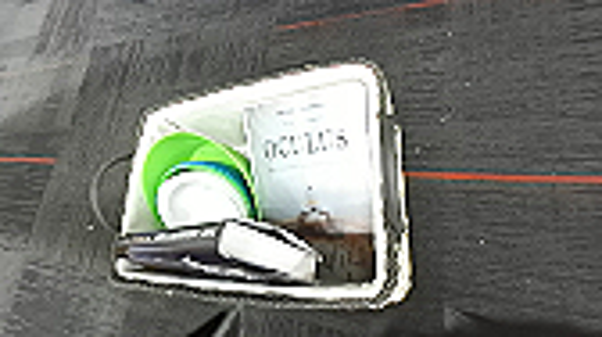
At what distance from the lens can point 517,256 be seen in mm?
412

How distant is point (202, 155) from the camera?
513 millimetres

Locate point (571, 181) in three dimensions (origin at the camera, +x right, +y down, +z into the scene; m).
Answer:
(0.371, 0.013, 0.413)

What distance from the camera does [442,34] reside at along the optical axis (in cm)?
54.1

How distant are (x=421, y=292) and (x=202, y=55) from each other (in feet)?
2.242

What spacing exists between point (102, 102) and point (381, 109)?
31.60 inches

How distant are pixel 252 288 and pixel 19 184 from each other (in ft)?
2.994

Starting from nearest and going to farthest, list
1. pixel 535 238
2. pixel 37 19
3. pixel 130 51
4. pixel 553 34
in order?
pixel 535 238 < pixel 553 34 < pixel 130 51 < pixel 37 19

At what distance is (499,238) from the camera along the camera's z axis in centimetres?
42.5

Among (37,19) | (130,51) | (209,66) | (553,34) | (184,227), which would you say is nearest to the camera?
(184,227)

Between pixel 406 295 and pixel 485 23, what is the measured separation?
459mm

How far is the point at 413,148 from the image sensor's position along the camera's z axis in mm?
504

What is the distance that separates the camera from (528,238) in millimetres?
413

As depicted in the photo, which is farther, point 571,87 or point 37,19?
point 37,19

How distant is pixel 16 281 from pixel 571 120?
1186 millimetres

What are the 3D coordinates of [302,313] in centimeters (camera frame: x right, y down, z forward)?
(1.7, 22.7, 49.8)

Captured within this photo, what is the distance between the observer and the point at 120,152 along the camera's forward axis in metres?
0.776

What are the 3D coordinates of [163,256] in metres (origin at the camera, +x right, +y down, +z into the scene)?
(-0.151, 0.099, 0.365)

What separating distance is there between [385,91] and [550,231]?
0.284 meters

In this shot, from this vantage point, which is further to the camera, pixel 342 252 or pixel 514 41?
pixel 514 41

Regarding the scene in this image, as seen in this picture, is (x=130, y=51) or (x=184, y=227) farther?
(x=130, y=51)

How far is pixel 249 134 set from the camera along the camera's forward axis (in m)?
0.461

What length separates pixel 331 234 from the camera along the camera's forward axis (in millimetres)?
422
